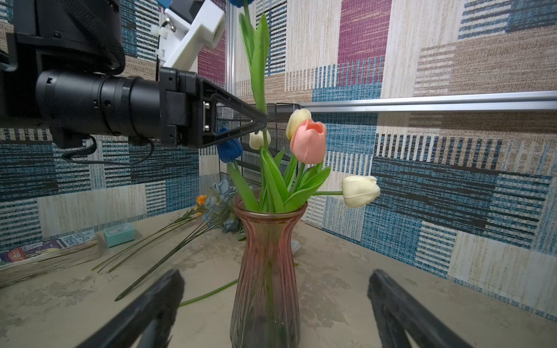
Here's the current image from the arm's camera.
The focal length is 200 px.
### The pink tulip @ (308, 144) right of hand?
Yes.

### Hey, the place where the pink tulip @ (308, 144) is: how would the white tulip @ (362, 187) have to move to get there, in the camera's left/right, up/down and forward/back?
Left by 0.080 m; up by 0.042 m; back by 0.071 m.

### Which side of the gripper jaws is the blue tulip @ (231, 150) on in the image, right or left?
Left.

